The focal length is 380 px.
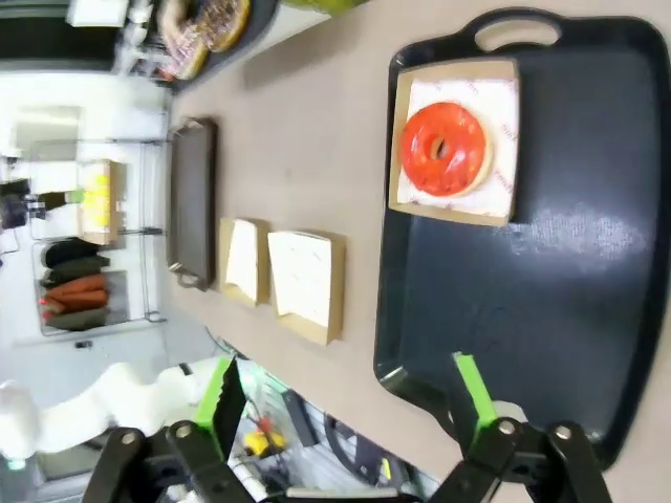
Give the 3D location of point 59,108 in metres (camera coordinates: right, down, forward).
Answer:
(-2.935, -1.604, 3.040)

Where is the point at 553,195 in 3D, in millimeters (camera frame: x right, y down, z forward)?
(186, -55, 288)

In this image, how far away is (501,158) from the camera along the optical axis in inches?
12.09

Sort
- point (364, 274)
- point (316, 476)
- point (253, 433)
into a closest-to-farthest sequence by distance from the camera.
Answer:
point (364, 274), point (316, 476), point (253, 433)

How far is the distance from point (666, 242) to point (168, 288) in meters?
4.20

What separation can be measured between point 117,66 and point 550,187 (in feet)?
13.41

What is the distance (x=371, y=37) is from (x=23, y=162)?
4187 millimetres

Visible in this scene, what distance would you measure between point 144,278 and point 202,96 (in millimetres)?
3769

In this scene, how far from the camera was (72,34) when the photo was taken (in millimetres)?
2920

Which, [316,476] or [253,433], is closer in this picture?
[316,476]

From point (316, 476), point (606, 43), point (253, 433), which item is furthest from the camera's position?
point (253, 433)

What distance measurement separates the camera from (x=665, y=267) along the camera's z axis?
0.687 feet

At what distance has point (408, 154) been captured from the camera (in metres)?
0.35

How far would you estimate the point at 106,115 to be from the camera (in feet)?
11.12

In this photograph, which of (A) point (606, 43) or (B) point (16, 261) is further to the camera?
(B) point (16, 261)

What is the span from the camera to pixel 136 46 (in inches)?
88.61

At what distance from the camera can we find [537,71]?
280mm

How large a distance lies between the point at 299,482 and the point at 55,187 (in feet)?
12.79

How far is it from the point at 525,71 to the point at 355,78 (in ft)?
0.74

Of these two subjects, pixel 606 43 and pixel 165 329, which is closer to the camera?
pixel 606 43

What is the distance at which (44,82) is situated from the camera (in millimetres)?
2862

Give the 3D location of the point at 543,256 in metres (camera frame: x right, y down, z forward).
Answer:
(0.181, -0.003, 0.300)

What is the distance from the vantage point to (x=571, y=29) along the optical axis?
0.24 m
